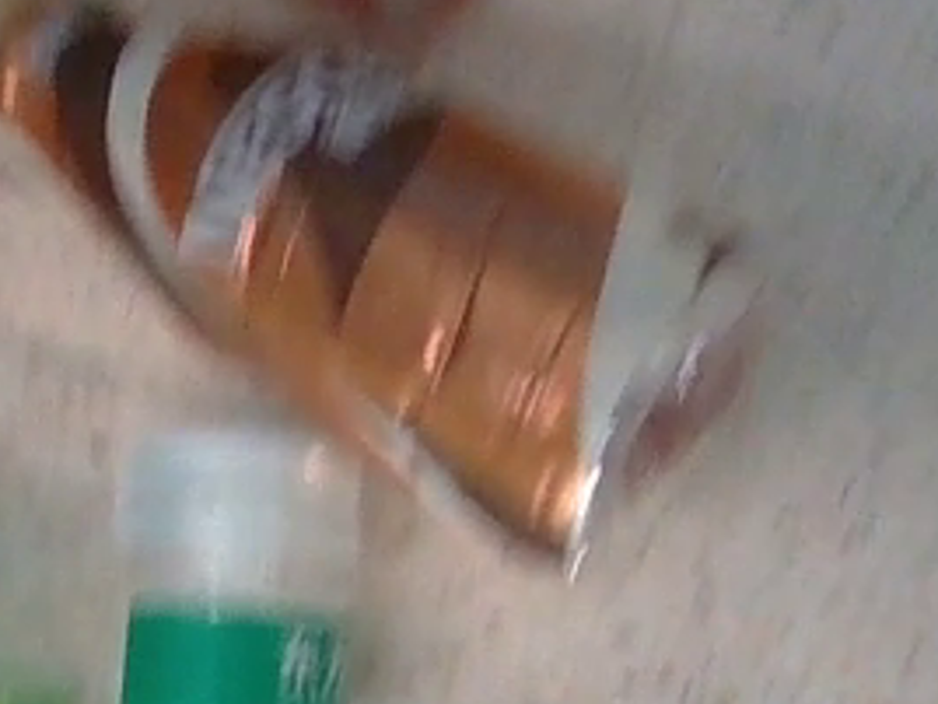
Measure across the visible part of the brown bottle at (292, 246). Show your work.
Actual size ≈ 5.0 cm
Edge pixels: (238, 354), (386, 64)
Size in the image = √((386 − 238)² + (354 − 64)²) = 326 px
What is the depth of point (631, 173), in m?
0.24
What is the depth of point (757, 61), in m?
0.24
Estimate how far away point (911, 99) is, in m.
0.23
